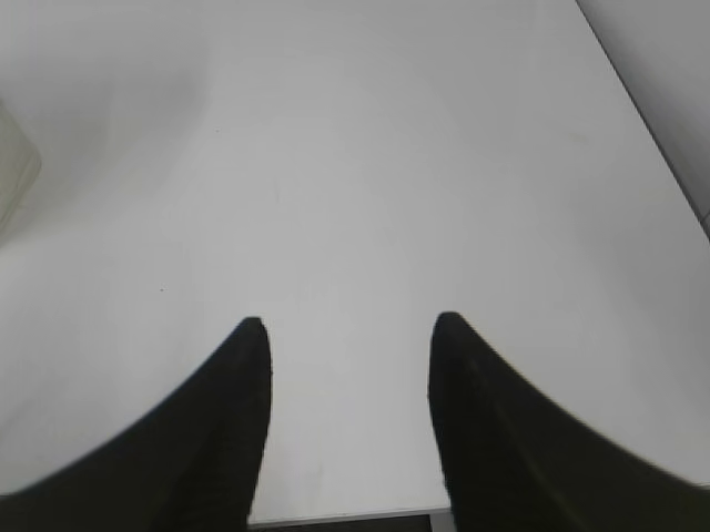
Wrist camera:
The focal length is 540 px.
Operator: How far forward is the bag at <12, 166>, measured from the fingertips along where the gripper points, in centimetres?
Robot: 32.7 cm
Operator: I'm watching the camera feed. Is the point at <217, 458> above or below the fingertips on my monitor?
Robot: below
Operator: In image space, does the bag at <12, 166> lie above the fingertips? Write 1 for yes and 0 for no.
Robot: 1
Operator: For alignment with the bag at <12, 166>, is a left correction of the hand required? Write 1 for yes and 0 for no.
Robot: 1
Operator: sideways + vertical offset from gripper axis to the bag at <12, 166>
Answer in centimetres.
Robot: left: 26.1 cm, down: 4.9 cm
